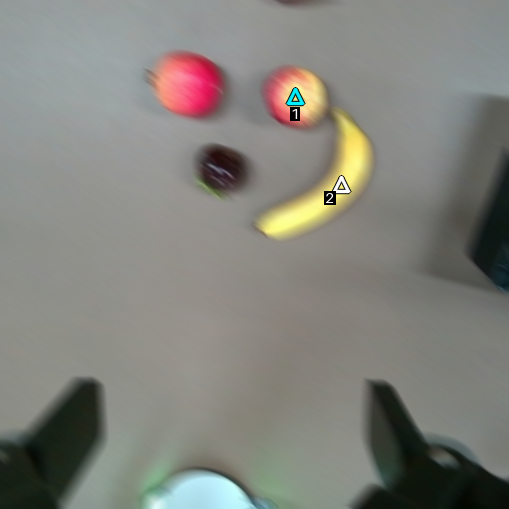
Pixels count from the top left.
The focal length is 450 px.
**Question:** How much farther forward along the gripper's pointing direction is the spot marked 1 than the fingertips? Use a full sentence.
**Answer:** In the pointing direction, the distance still to close between the jaws and the spot marked 1 is 0.385 m.

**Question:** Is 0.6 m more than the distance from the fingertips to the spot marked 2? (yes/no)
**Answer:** Yes

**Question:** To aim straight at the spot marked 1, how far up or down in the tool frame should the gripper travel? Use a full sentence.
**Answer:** In the tool frame, the up-or-down offset from the tool line to the spot marked 1 is 0.192 m up.

